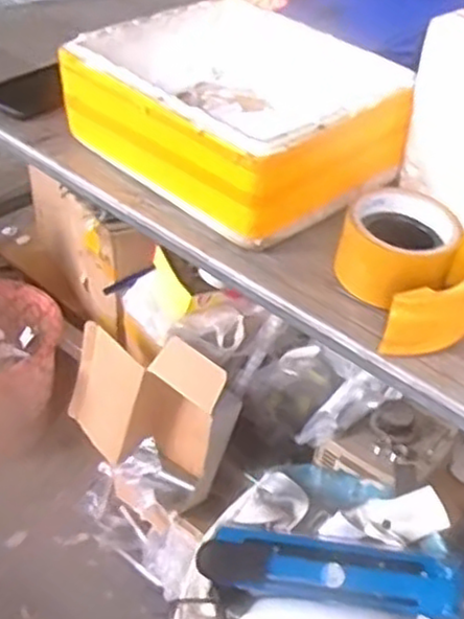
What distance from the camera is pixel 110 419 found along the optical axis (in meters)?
1.355

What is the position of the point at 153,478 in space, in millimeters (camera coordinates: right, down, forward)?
(-133, 285, 1260)

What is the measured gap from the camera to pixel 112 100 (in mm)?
699

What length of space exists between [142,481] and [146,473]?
0.052 ft

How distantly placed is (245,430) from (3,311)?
53.5 cm

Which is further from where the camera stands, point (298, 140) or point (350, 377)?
point (350, 377)

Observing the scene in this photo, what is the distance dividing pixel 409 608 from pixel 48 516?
0.773 meters

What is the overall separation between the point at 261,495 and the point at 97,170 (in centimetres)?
43.3

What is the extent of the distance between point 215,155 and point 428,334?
226 millimetres

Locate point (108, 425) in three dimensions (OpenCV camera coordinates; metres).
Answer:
(-0.224, 0.210, 1.361)

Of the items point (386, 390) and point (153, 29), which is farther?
point (386, 390)

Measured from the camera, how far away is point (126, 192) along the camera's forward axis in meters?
0.722

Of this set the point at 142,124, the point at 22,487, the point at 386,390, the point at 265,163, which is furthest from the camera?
the point at 22,487

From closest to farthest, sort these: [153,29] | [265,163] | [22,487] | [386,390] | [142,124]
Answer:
[265,163], [142,124], [153,29], [386,390], [22,487]

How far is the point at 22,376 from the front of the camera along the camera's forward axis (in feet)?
4.631

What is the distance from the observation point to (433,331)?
550mm

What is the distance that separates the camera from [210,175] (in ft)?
2.088

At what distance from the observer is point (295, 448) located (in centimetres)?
126.4

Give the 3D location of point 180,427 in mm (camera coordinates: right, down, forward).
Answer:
(-88, 201, 1279)

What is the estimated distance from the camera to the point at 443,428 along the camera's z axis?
1203mm

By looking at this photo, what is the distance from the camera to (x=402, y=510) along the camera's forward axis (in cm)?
89.8

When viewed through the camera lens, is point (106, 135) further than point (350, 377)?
No

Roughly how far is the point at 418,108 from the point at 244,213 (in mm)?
200
